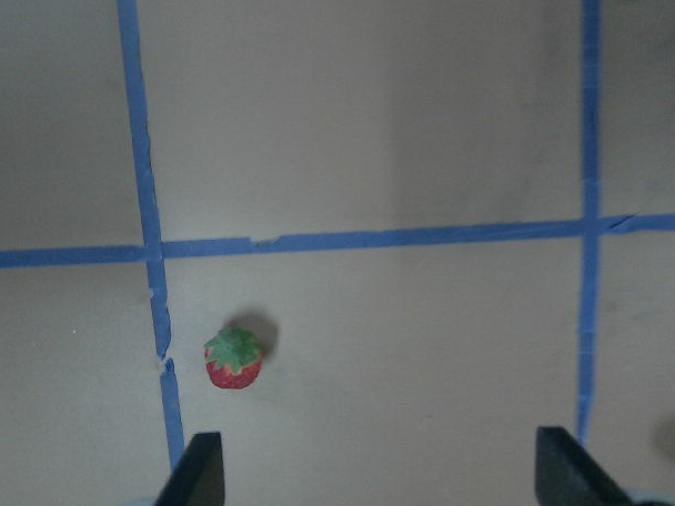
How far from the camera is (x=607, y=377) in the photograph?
305 millimetres

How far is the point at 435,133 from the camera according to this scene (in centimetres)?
27.9

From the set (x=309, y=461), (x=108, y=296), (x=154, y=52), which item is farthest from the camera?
(x=309, y=461)

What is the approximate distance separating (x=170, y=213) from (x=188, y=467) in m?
0.184

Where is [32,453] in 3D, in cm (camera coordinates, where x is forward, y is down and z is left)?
(30.6, 12.0, 18.3)

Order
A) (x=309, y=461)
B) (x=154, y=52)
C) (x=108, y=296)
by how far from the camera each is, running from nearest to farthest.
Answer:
1. (x=154, y=52)
2. (x=108, y=296)
3. (x=309, y=461)

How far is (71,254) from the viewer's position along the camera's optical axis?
28.6 centimetres

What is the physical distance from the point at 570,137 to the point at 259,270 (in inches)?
7.30

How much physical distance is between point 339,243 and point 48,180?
0.162m

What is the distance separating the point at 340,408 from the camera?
1.003 ft

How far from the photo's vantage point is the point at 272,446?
0.309 meters

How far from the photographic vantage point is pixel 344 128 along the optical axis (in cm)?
27.8

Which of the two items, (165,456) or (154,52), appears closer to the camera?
(154,52)

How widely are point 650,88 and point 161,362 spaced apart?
0.311 m

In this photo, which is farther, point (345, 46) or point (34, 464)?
point (34, 464)

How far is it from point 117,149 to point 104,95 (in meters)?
0.028

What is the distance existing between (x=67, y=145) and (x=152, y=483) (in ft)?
0.667

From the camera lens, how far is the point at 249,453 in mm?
310

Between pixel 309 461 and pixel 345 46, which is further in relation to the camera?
pixel 309 461

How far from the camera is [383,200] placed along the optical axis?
28.4cm

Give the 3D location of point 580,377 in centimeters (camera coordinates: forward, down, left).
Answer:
(30.5, 7.4, -14.4)

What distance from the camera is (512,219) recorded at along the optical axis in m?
0.288

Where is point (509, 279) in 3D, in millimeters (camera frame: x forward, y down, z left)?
(294, 15, -98)
